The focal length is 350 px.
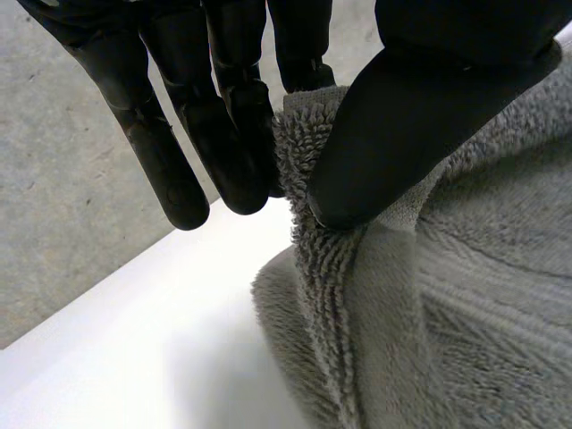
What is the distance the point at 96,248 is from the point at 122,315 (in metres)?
0.17

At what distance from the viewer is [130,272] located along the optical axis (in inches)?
18.26

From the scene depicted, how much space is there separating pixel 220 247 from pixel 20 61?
334mm

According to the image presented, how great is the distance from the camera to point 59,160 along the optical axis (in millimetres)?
451

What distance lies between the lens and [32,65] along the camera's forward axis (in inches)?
16.83

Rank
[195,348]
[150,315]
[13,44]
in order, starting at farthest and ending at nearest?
[13,44]
[150,315]
[195,348]

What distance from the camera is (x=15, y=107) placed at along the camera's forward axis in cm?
42.2

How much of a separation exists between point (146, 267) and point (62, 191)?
150mm

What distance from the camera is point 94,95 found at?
466 mm

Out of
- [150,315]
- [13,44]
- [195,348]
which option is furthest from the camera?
[13,44]

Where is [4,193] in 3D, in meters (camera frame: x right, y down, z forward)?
(-0.345, -0.029, 0.424)

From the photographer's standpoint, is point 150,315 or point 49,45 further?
point 49,45

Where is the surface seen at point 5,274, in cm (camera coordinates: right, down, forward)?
(-34.9, 7.1, 43.2)

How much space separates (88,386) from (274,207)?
251 millimetres

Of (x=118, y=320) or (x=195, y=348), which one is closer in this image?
(x=195, y=348)

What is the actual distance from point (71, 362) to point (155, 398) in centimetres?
15.0

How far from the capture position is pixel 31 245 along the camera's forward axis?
1.454 feet

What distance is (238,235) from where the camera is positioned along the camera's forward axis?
15.80 inches

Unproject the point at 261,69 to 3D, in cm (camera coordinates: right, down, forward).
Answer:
(-4.3, -25.3, 59.8)

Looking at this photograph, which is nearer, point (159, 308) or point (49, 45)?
point (159, 308)

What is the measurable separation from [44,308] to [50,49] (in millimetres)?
332

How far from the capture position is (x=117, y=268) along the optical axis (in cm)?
49.9

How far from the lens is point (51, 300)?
45.9 cm
